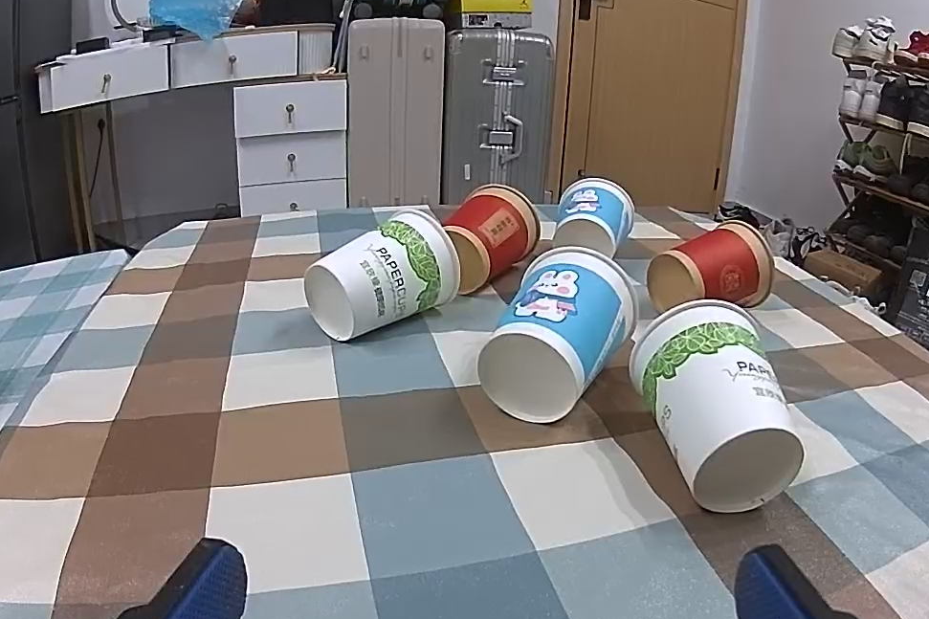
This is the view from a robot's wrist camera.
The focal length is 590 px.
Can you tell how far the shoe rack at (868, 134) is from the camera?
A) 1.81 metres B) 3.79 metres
A)

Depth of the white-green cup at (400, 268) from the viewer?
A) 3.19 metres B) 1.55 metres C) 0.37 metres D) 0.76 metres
C)

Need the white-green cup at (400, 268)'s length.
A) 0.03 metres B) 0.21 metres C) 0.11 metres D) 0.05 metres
C)

